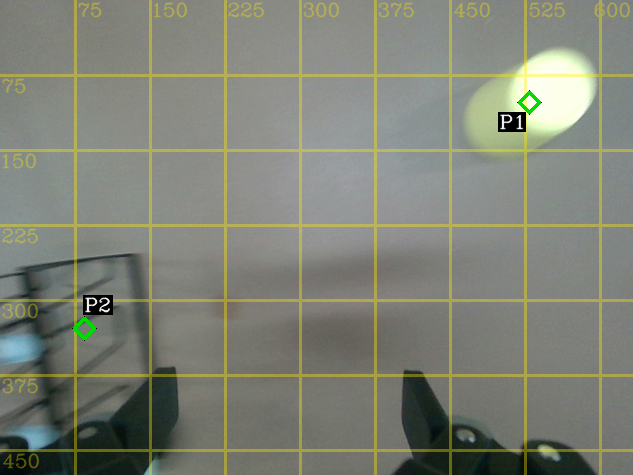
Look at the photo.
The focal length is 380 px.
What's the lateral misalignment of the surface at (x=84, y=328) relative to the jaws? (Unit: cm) Left 24.4cm.
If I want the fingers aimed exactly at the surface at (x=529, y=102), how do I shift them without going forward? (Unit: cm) Right 16.4cm, up 14.5cm.
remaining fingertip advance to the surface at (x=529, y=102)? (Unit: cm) 12.7cm.
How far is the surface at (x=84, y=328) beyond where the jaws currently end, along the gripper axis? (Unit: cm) 24.9cm.
